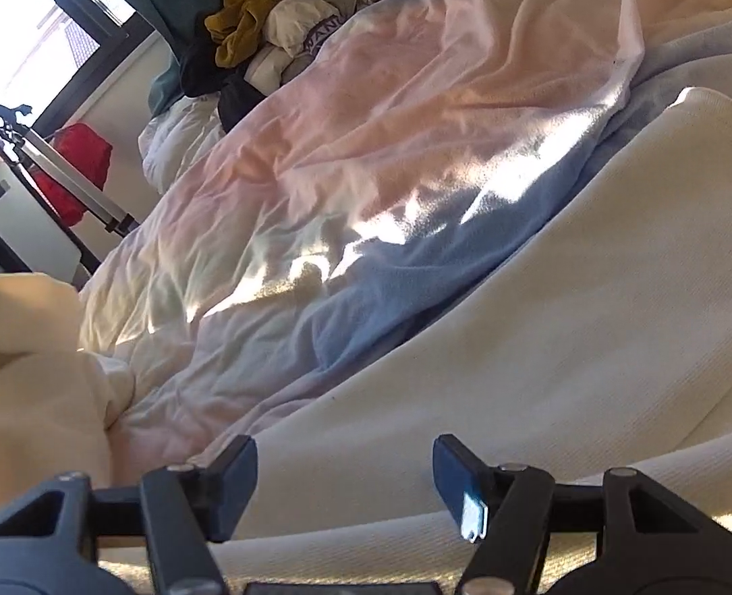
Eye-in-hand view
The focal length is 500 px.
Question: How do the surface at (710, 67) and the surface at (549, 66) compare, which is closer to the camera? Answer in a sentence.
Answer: Between the surface at (710, 67) and the surface at (549, 66), the one that comes first in depth is the surface at (710, 67).

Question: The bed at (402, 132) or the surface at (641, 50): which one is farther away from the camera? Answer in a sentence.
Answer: Of the bed at (402, 132) and the surface at (641, 50), the one farther from the camera is the bed at (402, 132).

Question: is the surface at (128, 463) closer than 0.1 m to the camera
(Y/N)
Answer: N.

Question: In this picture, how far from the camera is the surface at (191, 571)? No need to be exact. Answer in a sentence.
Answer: The surface at (191, 571) has a depth from the camera of 0.06 m.

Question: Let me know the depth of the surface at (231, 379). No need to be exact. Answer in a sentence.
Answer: The range from the camera to the surface at (231, 379) is 0.31 m.

